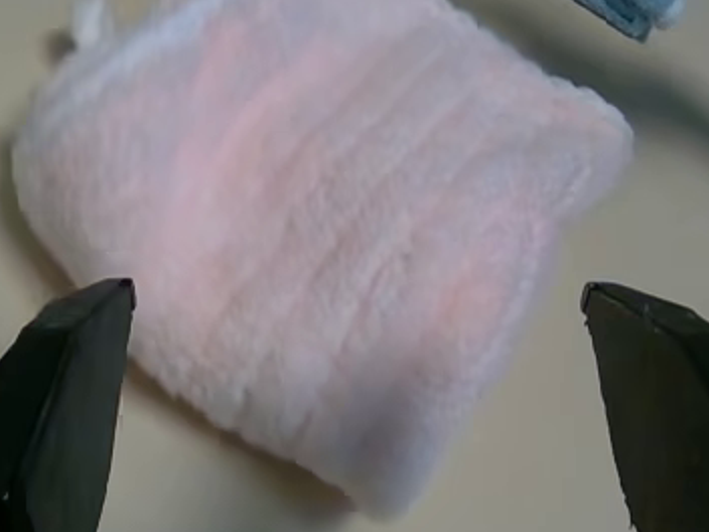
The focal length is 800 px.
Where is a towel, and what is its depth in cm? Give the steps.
Location: (331, 180)
Edge pixels: (86, 41), (516, 336)
Apparent size = √((516 - 86)² + (336 - 41)²) = 521 px
Physical size ≈ 12.8 cm
Depth = focal length × physical size / apparent size = 800 × 12.8 / 521 = 19.7 cm
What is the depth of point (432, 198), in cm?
19.9
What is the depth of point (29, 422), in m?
0.080
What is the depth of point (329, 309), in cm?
18.2
